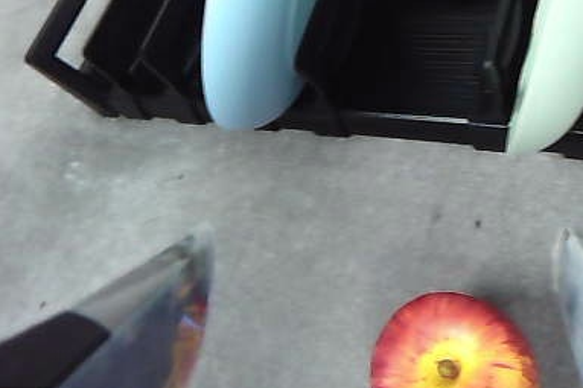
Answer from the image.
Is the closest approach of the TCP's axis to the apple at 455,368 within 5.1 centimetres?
no

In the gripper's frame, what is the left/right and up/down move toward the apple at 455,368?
2.8 centimetres to the right, then 12.3 centimetres down

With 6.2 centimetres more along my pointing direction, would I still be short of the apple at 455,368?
yes

